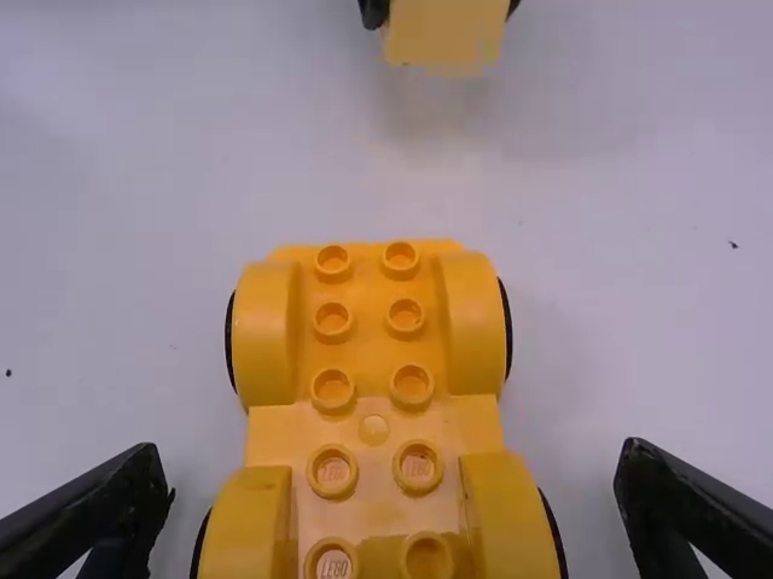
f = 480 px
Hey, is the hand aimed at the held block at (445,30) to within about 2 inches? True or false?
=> false
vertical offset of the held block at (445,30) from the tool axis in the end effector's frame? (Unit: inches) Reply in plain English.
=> Move the gripper 3.2 inches up.
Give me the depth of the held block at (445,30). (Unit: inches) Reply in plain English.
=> Somewhere near 5.1 inches.
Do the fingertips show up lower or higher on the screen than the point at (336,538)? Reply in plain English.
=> The fingertips are higher in the picture.
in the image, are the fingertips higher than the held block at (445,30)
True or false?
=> False.
